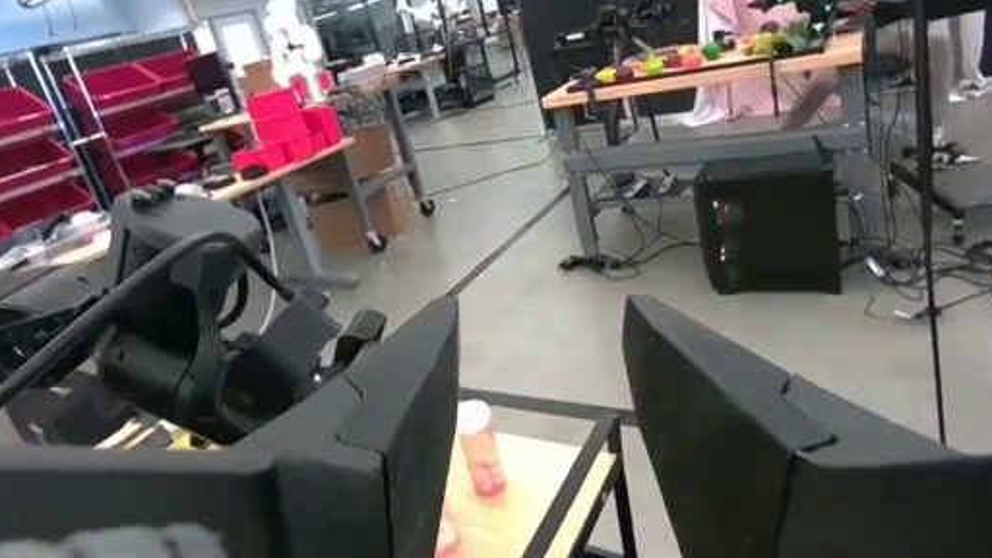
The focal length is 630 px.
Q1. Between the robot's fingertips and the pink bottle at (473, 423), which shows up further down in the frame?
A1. the pink bottle at (473, 423)

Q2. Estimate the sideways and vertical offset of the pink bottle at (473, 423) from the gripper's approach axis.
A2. left: 0.6 in; down: 8.4 in

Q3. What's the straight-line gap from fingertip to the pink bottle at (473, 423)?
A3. 12.5 in

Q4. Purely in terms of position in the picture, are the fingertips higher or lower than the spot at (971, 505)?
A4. higher

